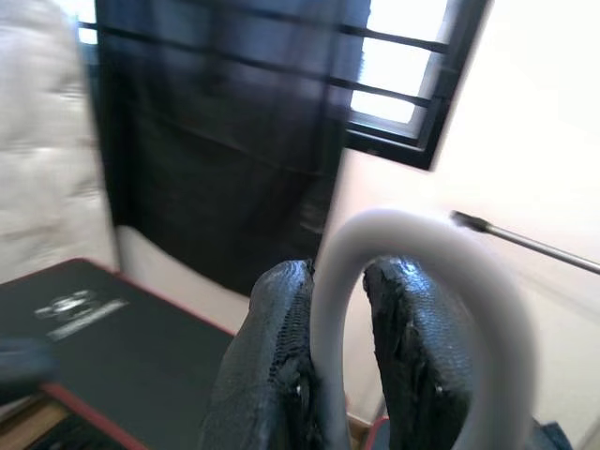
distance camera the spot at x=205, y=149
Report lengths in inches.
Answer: ~36.9 in.
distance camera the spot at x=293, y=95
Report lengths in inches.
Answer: ~32.7 in.
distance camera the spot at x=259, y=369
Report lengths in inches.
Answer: ~2.4 in.
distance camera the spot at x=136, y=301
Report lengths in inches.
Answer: ~31.0 in.
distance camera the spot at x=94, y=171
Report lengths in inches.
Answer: ~39.2 in.
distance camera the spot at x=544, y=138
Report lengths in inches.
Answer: ~28.7 in.
